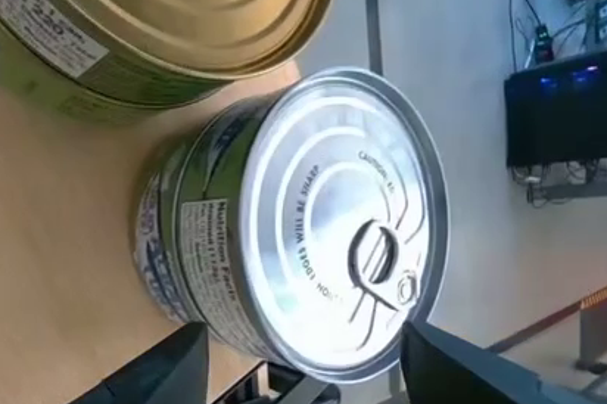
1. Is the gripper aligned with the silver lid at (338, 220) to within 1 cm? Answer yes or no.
No.
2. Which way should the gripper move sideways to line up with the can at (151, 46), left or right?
Left.
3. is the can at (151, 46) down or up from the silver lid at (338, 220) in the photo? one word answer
Up.
